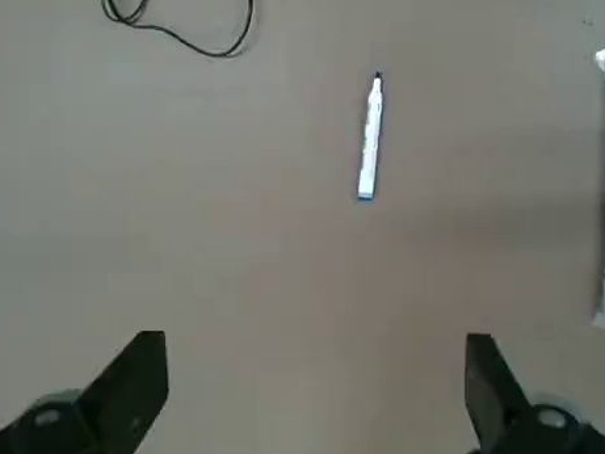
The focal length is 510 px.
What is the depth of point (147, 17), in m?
0.550
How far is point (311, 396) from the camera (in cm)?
59.6
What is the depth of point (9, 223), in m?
0.586
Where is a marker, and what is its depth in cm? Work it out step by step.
Location: (377, 92)
Edges: (365, 200), (377, 73)
Size in the image = √((377 - 365)² + (200 - 73)²) = 128 px
True size ≈ 13.8 cm
Depth = focal length × true size / size in the image = 510 × 13.8 / 128 = 55.0 cm
